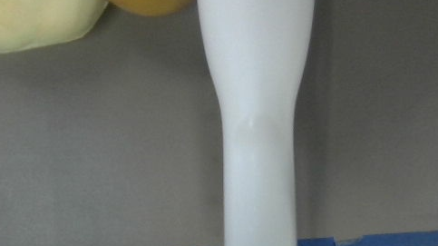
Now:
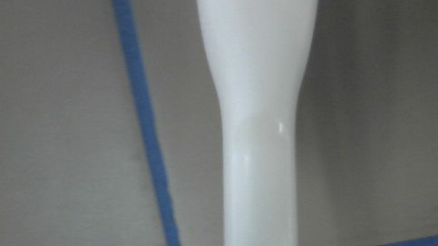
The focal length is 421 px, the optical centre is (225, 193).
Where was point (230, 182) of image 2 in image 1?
moved
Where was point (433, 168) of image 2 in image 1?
out of view
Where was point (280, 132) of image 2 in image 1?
moved
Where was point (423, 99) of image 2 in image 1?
out of view
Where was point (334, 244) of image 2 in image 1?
out of view
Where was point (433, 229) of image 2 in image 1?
out of view
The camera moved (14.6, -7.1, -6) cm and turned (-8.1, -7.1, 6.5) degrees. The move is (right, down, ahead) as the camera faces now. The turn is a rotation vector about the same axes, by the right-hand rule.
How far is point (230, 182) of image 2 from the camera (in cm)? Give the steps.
Match in image 1: it moved, so can't triangulate
Depth by eye ≈ 14.2 cm
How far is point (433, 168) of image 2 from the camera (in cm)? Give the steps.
Match in image 1: out of view, so can't triangulate
Depth by eye ≈ 25.1 cm
